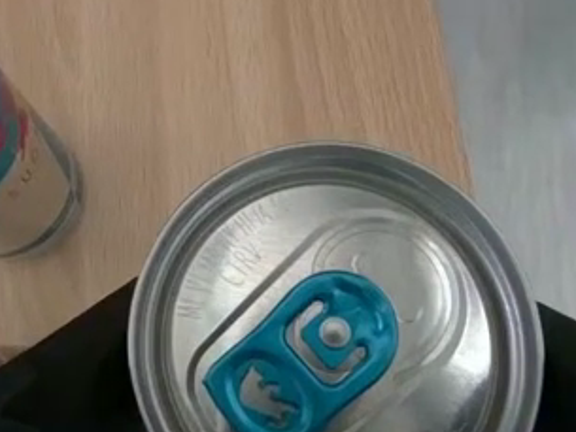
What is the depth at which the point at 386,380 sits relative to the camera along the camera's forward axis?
7.8cm

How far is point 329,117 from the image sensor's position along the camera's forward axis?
24.5 cm

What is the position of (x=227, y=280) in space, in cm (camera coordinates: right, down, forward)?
(-0.8, 0.8, 8.1)

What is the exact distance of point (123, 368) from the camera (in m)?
0.080

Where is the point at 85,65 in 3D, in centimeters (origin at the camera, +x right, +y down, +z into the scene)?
(-8.5, -6.3, 24.8)

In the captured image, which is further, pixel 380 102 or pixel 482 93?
pixel 482 93

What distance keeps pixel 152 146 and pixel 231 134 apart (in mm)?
32

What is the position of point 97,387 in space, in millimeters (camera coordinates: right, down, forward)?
(-22, 20, 70)

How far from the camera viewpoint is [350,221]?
0.274 ft

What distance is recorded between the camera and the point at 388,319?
7.8 centimetres

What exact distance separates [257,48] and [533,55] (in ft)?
0.456

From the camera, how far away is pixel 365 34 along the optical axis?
0.254m

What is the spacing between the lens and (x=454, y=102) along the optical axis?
9.70 inches

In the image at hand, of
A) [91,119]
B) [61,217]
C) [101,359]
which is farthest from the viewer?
[91,119]

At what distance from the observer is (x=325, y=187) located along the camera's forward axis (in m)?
0.085

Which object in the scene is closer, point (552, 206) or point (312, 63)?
point (312, 63)

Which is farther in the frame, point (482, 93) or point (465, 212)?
point (482, 93)

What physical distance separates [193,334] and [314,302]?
0.64 inches

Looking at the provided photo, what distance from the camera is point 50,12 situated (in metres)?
0.253

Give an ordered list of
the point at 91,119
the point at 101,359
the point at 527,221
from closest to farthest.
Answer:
1. the point at 101,359
2. the point at 91,119
3. the point at 527,221

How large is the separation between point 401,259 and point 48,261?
0.589 feet

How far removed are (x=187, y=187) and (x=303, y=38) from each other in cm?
7.9
